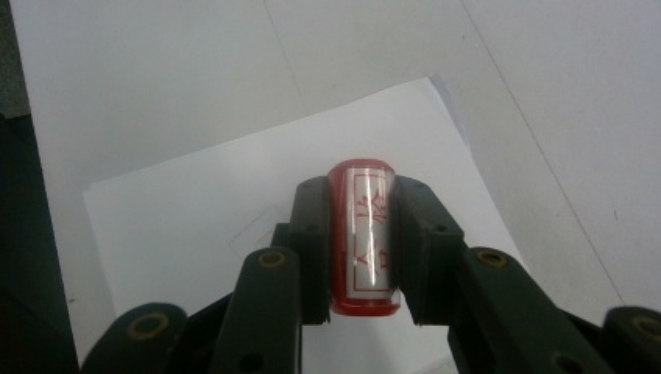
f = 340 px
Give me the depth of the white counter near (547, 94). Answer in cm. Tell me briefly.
Around 15.5 centimeters.
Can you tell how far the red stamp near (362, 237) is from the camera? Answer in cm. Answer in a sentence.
That's 9.3 centimeters.
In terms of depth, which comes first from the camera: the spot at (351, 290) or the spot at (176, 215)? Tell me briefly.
The spot at (351, 290), by the look of it.
